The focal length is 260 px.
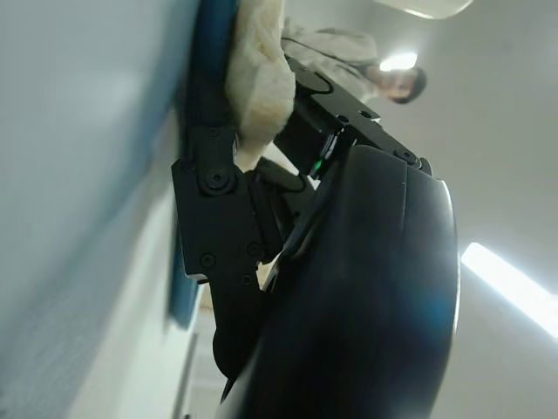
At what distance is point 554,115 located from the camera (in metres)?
1.442

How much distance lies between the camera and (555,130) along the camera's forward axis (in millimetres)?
1430
